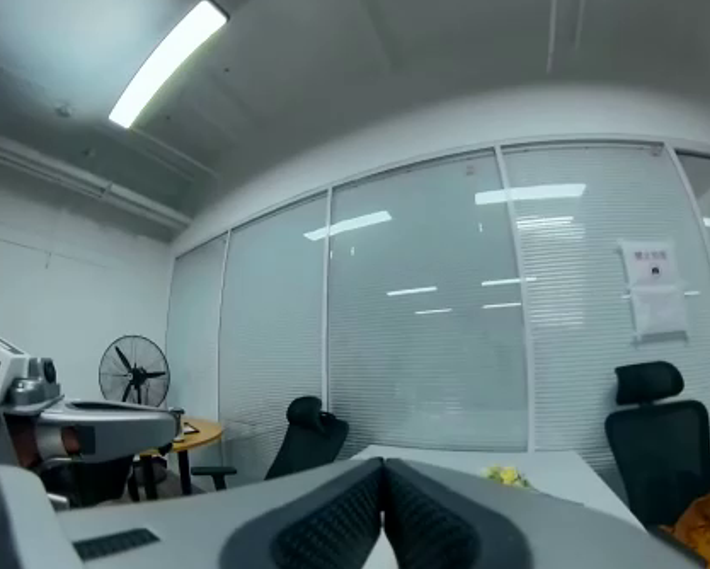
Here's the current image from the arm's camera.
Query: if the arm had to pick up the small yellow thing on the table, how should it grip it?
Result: Gently, with a light pinch from the sides.
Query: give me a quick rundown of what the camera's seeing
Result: An indoor room with a long row of glass partition panels, some with blinds behind them, under a ceiling with a bright strip light. There are two dark office chairs, a light-coloured table with something yellow on it, and a black fan standing by a round wooden table on the left. Part of a grey and white robot shows at the left edge, and the dark gripper tips are at the bottom.
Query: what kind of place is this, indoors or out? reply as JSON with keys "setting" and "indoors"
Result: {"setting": "office or lab room", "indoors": true}
Query: Does point x=305, y=435 appear deeper in the image than point x=526, y=285? True or false?
Result: True.
Query: Work out which of point x=511, y=399 and point x=520, y=113 is closer to the camera.
Result: Point x=511, y=399, it seems.
Query: Distance of the point at pixel x=506, y=476 from camera < 100 centimeters? True or false?
Result: True.
